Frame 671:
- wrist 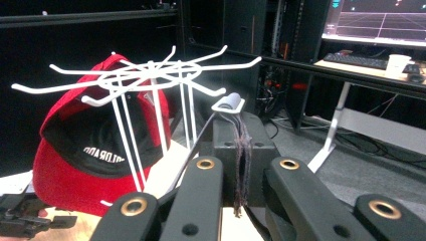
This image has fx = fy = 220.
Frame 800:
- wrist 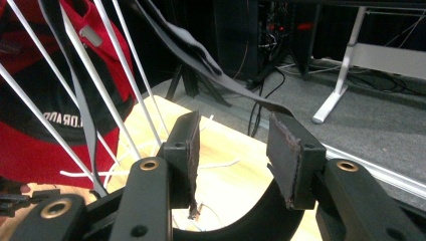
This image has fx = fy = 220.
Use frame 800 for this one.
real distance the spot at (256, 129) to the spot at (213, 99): 47.8 cm
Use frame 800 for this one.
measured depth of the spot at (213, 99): 173.0 cm
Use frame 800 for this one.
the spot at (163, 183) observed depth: 6.0 cm
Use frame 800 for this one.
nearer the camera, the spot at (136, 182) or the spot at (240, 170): The spot at (136, 182)
